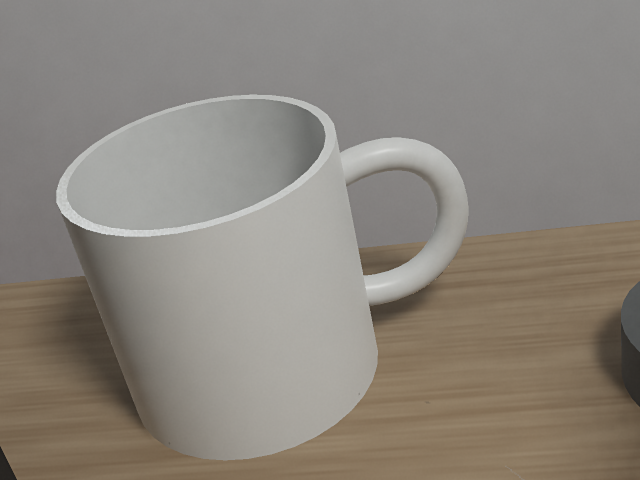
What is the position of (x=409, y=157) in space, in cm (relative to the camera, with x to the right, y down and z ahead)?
(2.6, -2.4, 27.8)

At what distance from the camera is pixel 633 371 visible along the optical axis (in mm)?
265

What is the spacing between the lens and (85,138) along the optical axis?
687 mm

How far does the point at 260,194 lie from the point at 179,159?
0.098 feet

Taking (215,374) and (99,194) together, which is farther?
(99,194)

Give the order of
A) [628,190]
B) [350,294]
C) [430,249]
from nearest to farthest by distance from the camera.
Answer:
[350,294]
[430,249]
[628,190]

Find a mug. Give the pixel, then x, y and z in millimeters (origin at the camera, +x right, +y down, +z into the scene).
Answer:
(251, 282), at (-18, 11, 248)

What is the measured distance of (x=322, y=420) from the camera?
0.28 m

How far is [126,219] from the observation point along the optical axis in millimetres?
305

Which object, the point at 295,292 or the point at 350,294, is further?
the point at 350,294

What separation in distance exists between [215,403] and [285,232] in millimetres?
57

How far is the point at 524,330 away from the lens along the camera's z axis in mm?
305

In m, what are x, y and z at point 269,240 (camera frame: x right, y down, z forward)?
(-0.013, 0.000, 0.245)

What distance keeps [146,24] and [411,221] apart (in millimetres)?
237

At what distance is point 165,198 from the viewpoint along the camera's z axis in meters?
0.31

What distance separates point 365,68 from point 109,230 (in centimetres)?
41.8

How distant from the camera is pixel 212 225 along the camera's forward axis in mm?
237

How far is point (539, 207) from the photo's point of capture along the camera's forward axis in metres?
0.68
